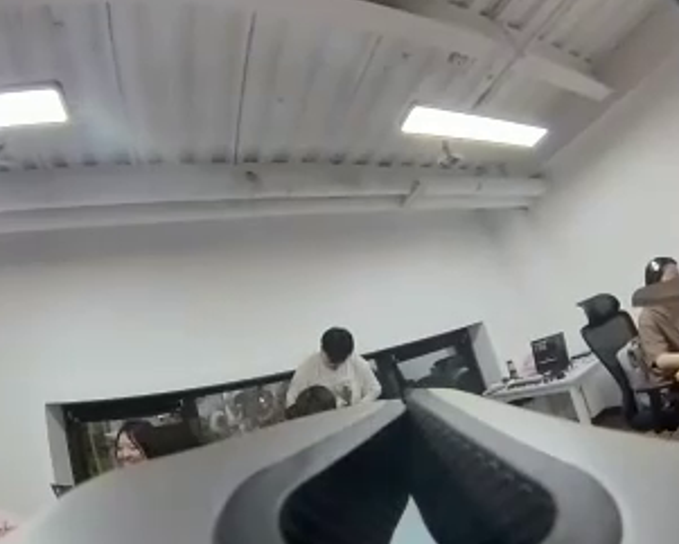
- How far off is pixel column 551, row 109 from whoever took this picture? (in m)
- Measured from the camera, pixel column 551, row 109 is 2.42 m away.
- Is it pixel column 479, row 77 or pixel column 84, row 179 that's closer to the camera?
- From the camera's viewpoint, the closer of pixel column 479, row 77 and pixel column 84, row 179 is pixel column 84, row 179.
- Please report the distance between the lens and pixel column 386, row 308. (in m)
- Relative to the camera, pixel column 386, row 308 sits at a depth of 2.74 m.
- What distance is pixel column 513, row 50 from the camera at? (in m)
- Pixel column 513, row 50 appears at a camera distance of 1.50 m.
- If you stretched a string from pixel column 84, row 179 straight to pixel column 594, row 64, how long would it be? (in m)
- The distance separating pixel column 84, row 179 and pixel column 594, row 64 is roughly 3.69 m.
